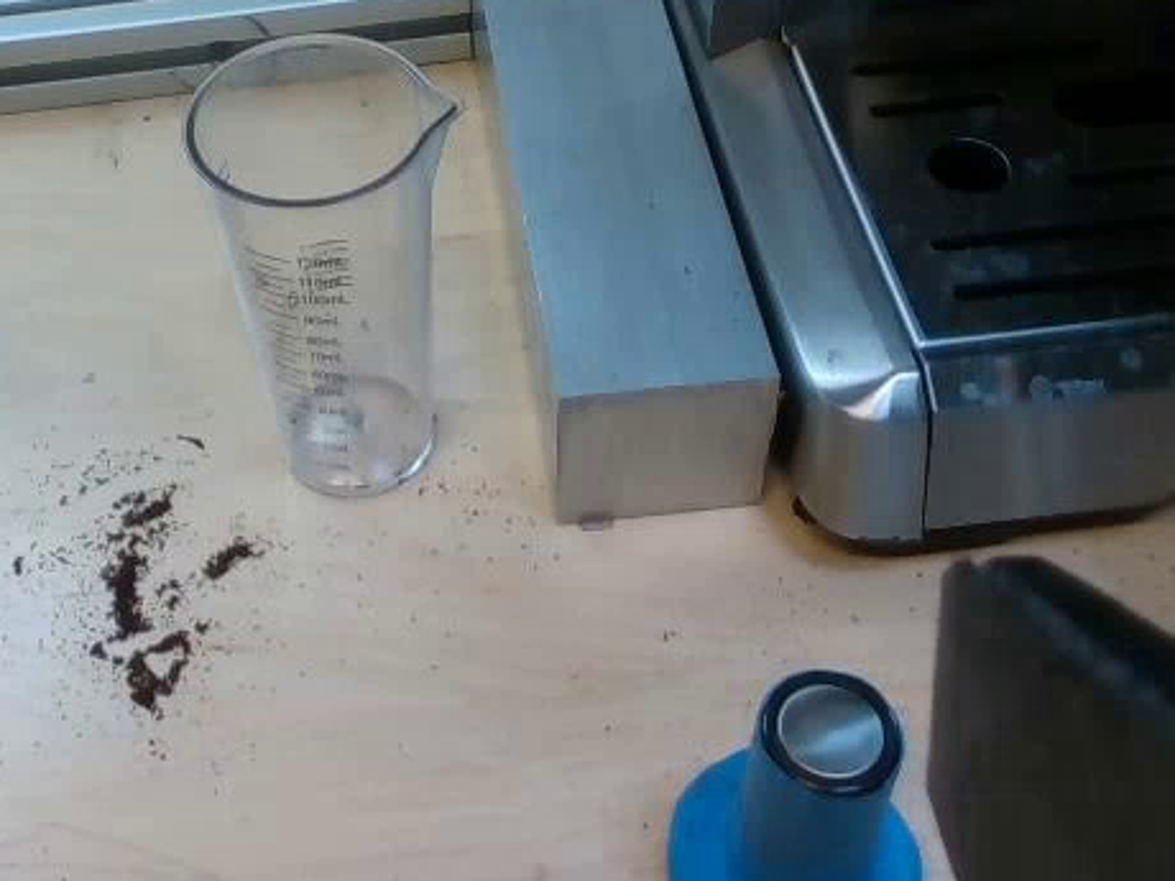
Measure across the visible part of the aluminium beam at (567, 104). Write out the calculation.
True span ≈ 5.1 cm
Edges: (496, 117), (685, 85)
Apparent span = √((685 − 496)² + (117 − 85)²) = 192 px
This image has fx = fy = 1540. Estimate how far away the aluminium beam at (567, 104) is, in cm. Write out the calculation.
Depth = focal length × true span ÷ apparent span = 1540 × 5.1 ÷ 192 = 40.9 cm
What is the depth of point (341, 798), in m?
0.35
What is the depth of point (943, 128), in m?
0.39
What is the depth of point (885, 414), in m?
0.34
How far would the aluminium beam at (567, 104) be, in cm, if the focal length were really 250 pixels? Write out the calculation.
Depth = focal length × true span ÷ apparent span = 250 × 5.1 ÷ 192 = 6.6 cm
